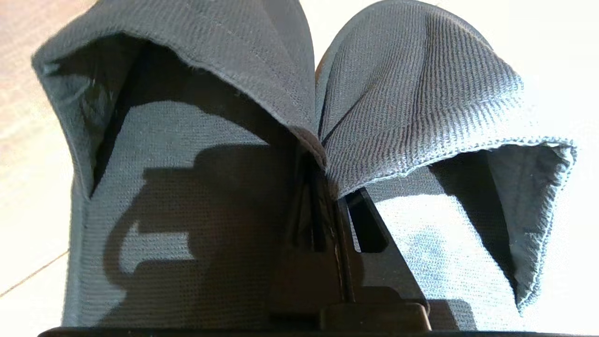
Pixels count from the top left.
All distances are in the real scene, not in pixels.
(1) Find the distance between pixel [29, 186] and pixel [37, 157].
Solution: About 1.6 cm
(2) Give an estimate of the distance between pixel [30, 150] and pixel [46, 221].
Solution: About 3.8 cm
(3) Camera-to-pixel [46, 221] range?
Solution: About 15.1 cm
